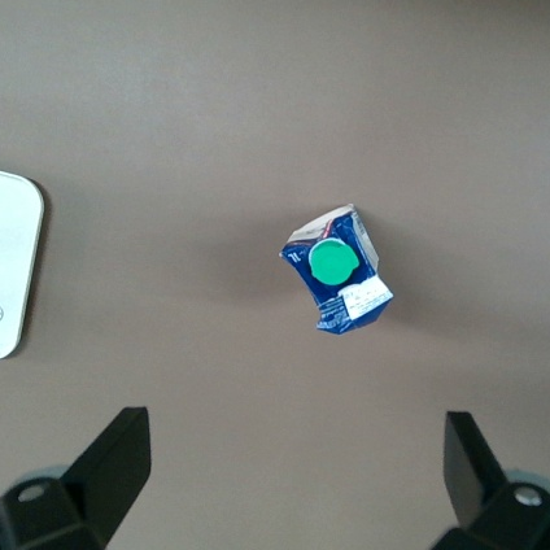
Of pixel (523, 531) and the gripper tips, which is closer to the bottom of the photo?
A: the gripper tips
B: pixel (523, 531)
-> B
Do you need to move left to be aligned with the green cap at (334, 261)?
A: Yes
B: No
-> B
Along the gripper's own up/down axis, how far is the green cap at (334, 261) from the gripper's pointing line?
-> Up: 2.0 cm
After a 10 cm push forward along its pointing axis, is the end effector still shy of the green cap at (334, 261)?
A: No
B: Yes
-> B
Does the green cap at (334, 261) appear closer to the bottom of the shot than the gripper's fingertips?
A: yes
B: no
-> B
